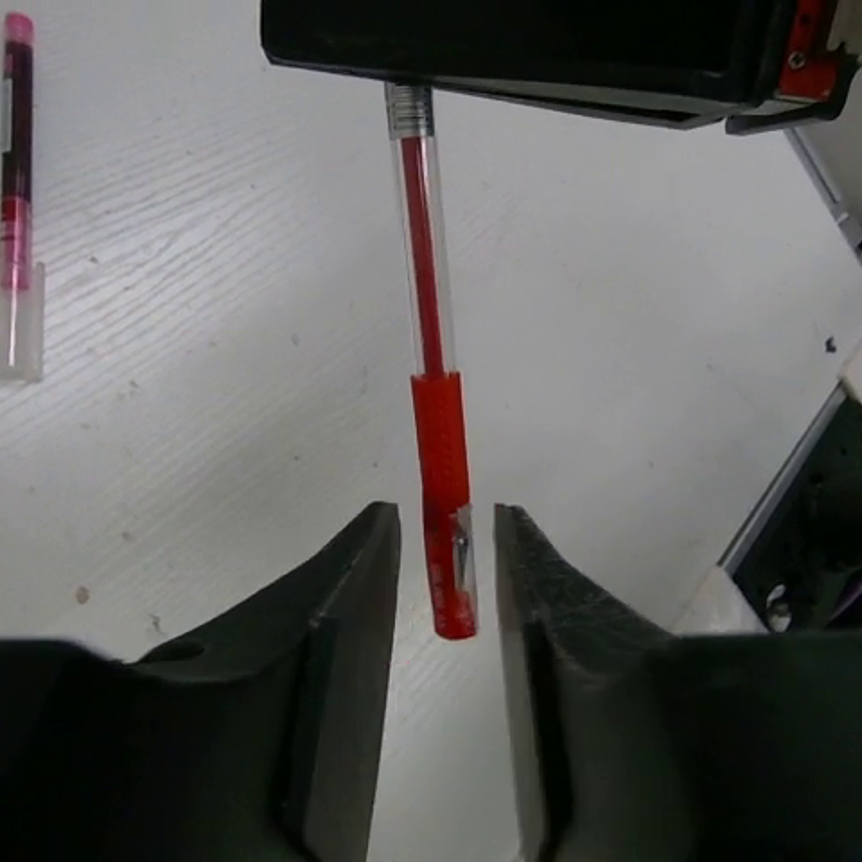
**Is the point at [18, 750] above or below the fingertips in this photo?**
Below.

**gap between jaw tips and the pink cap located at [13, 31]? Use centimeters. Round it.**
26 cm.

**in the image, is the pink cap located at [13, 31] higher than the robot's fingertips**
Yes.

